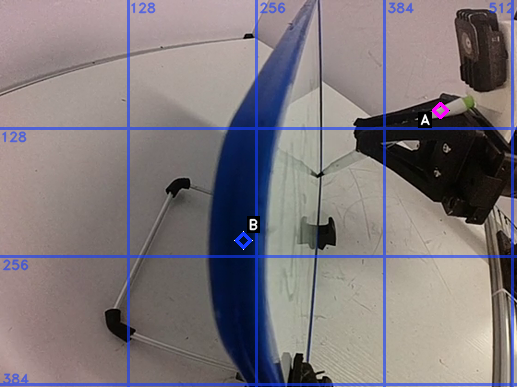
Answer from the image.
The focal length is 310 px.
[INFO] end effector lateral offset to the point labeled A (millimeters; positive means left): -111
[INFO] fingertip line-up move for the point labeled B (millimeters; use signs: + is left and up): +6, +64
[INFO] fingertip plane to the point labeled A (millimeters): 150
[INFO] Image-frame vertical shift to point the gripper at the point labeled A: up
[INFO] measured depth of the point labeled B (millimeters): 46
